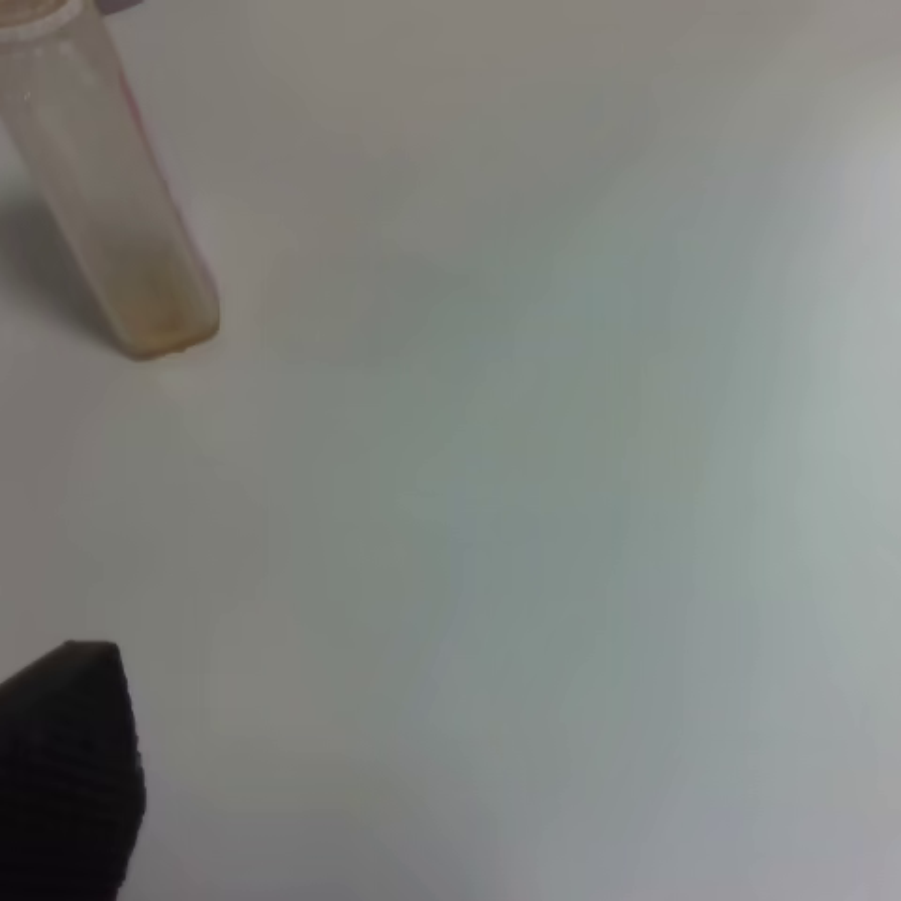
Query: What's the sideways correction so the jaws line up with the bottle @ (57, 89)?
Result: In the left-right direction, the bottle @ (57, 89) is displaced from the claw by 16.1 cm to the left.
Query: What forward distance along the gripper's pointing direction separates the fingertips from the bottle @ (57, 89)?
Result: The remaining forward travel before the fingers are even with the bottle @ (57, 89) is 28.3 cm.
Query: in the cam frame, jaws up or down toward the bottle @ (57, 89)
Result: For pointing at the bottle @ (57, 89), the required shift in the wrist image is up.
